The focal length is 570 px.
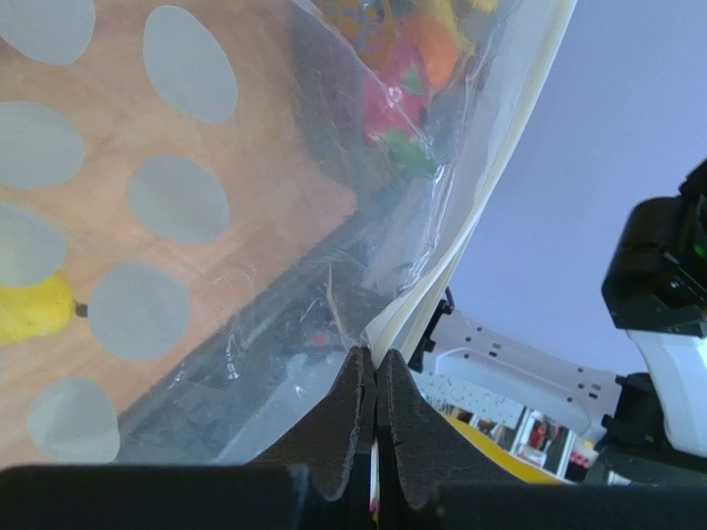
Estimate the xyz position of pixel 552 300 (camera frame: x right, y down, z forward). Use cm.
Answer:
(31.4, 5.6, 87.9)

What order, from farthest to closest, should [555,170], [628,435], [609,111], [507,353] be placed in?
[555,170] > [609,111] > [507,353] > [628,435]

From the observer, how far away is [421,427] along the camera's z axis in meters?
0.09

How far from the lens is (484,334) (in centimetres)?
59.6

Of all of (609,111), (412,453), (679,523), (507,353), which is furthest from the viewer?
(609,111)

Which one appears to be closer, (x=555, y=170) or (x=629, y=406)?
(x=629, y=406)

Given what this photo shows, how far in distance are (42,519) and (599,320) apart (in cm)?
92.0

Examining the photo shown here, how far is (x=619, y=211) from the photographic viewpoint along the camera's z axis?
2.491 feet

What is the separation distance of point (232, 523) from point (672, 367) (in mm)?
444

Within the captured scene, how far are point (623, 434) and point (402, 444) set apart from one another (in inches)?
20.18

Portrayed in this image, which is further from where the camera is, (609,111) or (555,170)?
(555,170)

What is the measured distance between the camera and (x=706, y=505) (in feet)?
0.10

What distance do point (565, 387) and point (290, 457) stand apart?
51.7cm

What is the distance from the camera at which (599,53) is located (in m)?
0.68

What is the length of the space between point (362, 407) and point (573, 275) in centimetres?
80.9

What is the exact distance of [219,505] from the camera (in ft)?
0.10

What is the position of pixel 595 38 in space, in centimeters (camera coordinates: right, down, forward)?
(28.9, -26.9, 67.0)

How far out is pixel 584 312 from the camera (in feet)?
2.83

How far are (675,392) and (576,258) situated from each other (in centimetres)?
42.2

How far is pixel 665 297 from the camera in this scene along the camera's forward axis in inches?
12.96

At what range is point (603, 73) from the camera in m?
0.69

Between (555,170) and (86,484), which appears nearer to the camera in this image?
(86,484)

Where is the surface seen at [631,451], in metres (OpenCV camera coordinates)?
(0.255, 0.171, 0.502)
